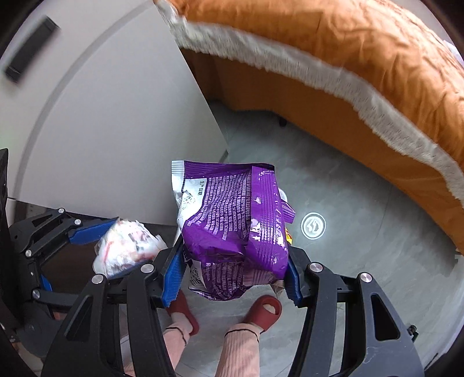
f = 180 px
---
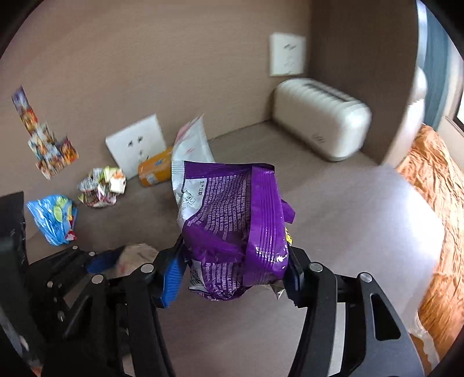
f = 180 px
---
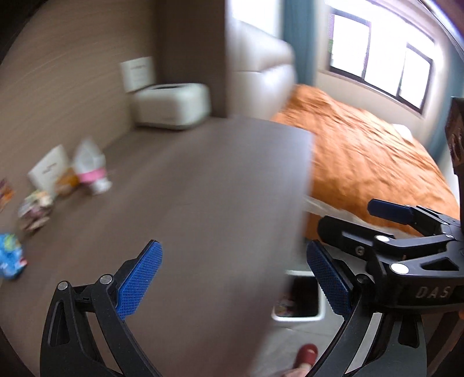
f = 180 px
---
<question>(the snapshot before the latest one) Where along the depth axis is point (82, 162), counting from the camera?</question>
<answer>about 20.4 cm</answer>
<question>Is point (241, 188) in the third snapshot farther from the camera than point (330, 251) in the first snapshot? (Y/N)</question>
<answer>N</answer>
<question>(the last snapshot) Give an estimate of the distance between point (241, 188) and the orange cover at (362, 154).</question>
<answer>about 99.9 cm</answer>
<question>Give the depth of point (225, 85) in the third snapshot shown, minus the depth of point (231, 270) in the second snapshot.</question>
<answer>27.7 cm</answer>
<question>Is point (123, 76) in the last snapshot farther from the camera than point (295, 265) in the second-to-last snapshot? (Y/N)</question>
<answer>Y</answer>
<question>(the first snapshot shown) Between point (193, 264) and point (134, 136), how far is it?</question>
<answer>about 25.6 cm</answer>
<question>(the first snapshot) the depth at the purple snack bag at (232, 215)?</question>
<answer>about 10.2 cm</answer>
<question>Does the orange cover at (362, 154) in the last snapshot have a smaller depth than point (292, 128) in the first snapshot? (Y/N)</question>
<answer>N</answer>
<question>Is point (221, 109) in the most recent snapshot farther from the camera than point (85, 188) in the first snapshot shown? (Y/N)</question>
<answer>Y</answer>
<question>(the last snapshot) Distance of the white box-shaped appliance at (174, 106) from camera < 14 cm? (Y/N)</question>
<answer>N</answer>
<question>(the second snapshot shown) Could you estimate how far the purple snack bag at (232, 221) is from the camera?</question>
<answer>about 9.8 cm</answer>
